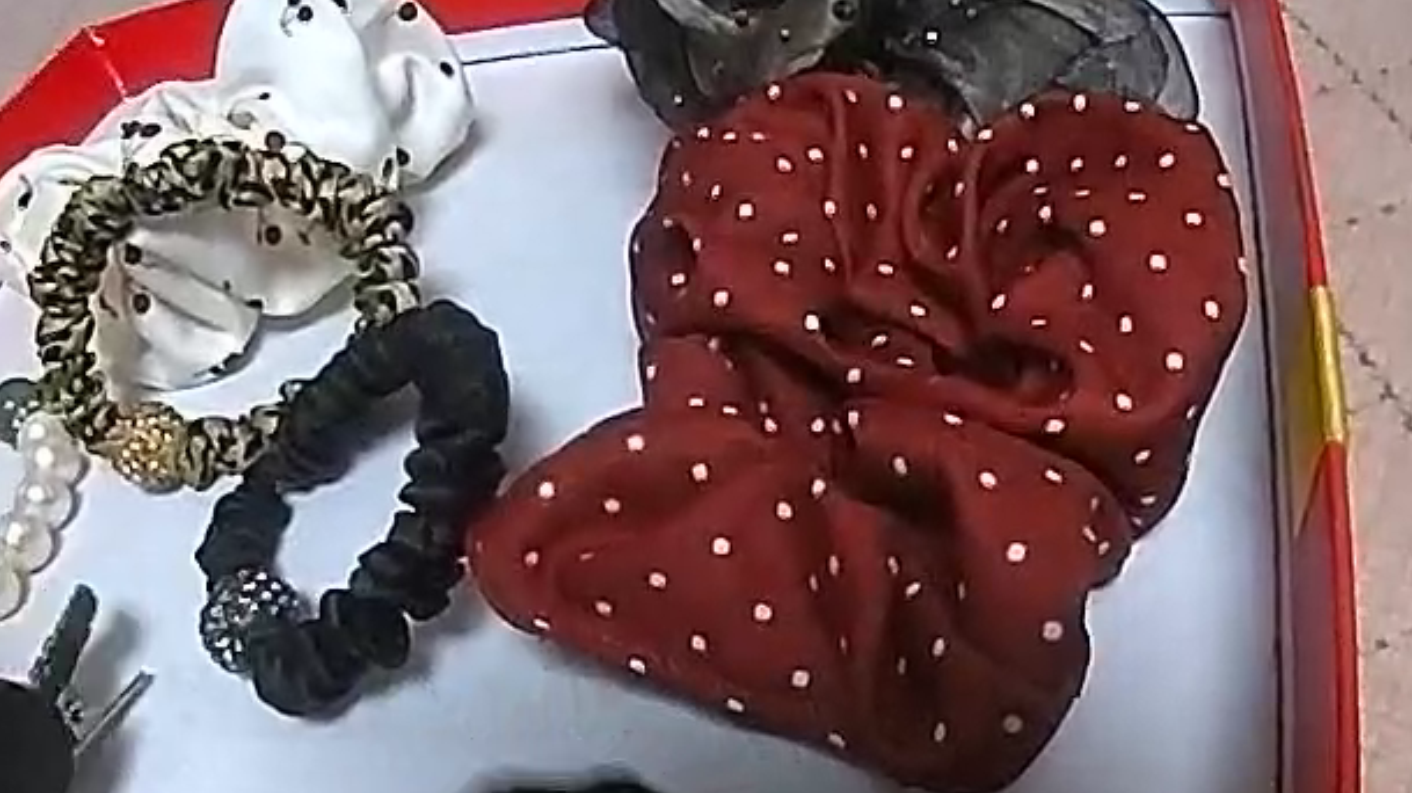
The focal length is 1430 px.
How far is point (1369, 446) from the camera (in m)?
0.18
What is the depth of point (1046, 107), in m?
0.17
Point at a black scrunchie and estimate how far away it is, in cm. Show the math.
Position in the image: (300, 648)
Opposite edges: (251, 680), (480, 324)
Size in pixels = sqrt((480 - 251)^2 + (680 - 324)^2) = 423 px
Real size ≈ 5.3 cm
Distance from the camera = focal length * real size / size in pixels = 1430 * 5.3 / 423 = 17.9 cm
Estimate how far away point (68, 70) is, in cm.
29.8
